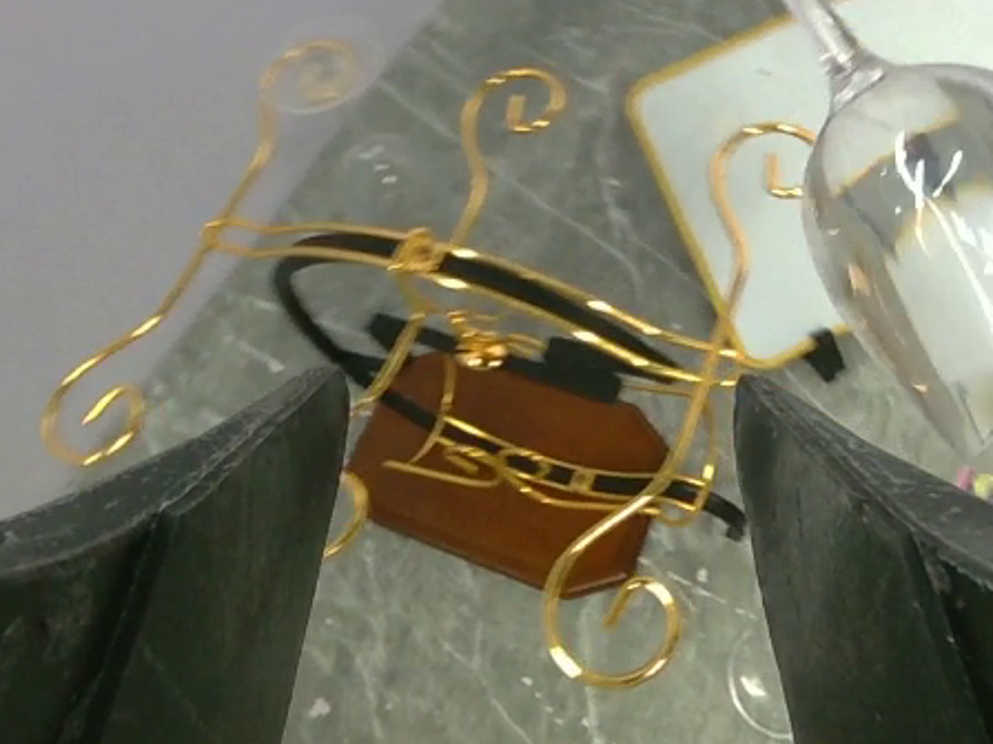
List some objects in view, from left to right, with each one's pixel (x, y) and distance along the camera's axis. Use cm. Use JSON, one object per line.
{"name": "gold wire rack", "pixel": [322, 71], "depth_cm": 47.6}
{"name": "brown wooden block", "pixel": [497, 528], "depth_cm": 57.6}
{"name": "black headband", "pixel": [575, 366], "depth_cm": 38.8}

